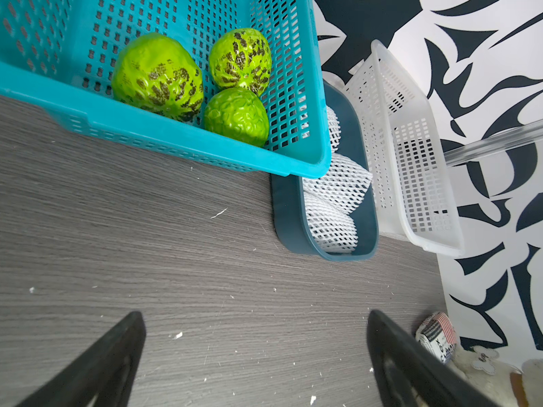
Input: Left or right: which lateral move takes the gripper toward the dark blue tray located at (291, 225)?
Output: right
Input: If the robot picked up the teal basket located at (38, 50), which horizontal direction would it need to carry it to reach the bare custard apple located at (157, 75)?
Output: right
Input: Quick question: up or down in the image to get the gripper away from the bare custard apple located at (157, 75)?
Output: down
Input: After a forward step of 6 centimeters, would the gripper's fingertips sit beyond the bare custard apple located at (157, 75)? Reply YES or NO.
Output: NO
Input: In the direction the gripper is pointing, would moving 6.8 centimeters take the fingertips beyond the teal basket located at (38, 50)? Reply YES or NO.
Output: NO
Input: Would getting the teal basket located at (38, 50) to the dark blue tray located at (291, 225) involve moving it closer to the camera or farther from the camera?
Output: farther
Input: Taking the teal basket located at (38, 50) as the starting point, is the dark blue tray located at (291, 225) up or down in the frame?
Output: down
